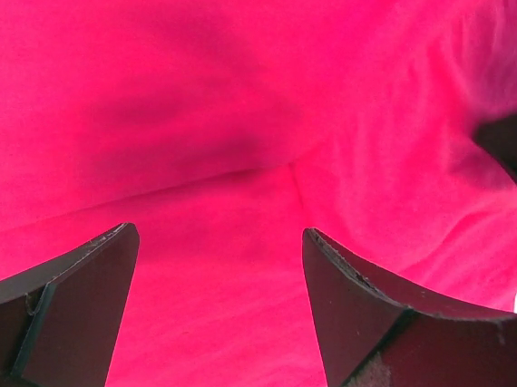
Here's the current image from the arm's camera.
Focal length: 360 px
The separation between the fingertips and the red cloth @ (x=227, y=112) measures 67 millimeters.
